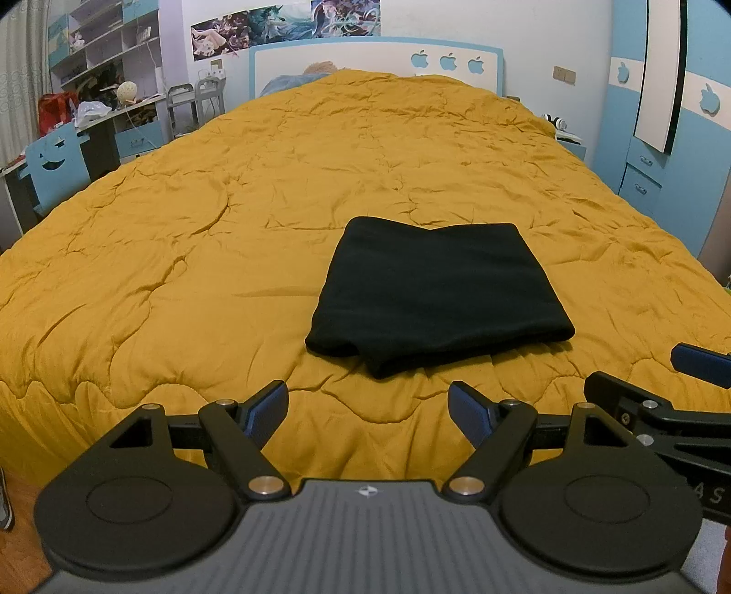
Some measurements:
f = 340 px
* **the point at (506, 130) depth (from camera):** 1195mm
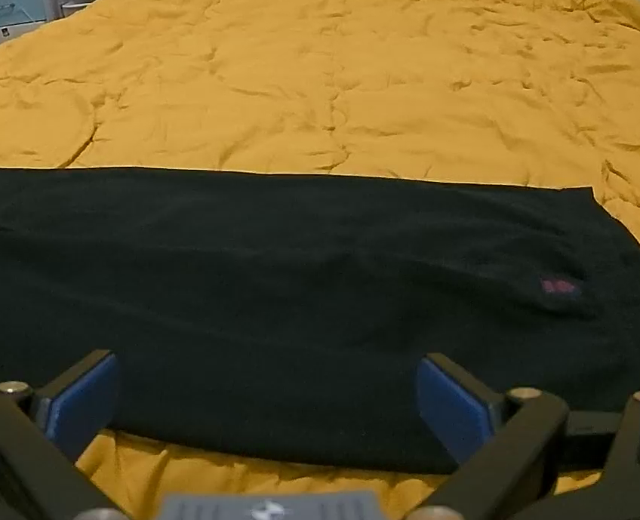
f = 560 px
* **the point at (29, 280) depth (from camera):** 401mm
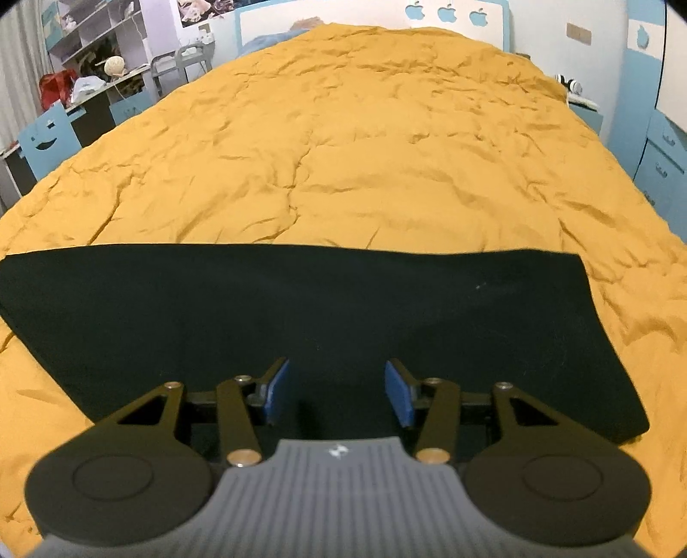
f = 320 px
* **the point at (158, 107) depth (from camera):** 798mm
